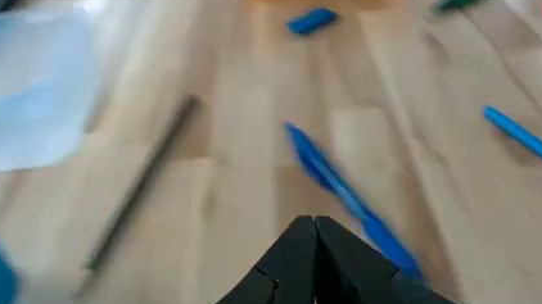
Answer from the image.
Prompt: Is it the case that the blue eraser at 314,21 lies farther from the camera than the surface at 54,290? Reply YES or NO.
Response: YES

Prompt: Is it the case that the surface at 229,205 lies farther from the camera than the surface at 445,30? Reply YES or NO.
Response: NO

Prompt: Is it the case that the surface at 366,223 lies farther from the camera than the surface at 333,152? Reply YES or NO.
Response: NO

Prompt: Let me know the depth of the surface at 312,177. I need it in cm.
Response: About 26.0 centimeters

Prompt: Guess how far the surface at 132,184 is from the lens. I need it in cm.
Response: About 28.1 centimeters

